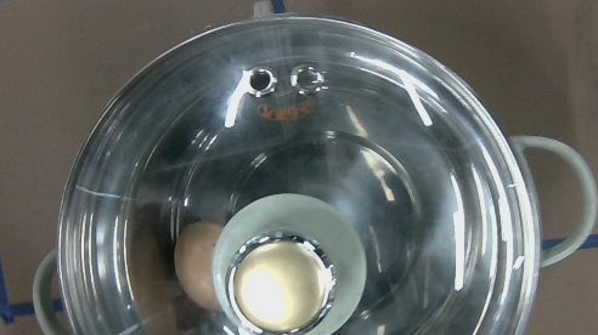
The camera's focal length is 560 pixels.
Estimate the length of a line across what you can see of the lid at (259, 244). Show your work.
Physical size ≈ 24.5 cm
Endpoints: (60, 244), (537, 244)
Apparent size = 537 - 60 = 477 px
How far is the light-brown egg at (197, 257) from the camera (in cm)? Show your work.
Physical size ≈ 4.9 cm
Endpoints: (196, 302), (198, 222)
Apparent size = √((198 - 196)² + (302 - 222)²) = 80 px
Depth = focal length × physical size / apparent size = 560 × 4.9 / 80 = 34.3 cm
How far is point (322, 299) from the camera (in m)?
0.227
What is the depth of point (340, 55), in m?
0.294
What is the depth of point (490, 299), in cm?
30.6
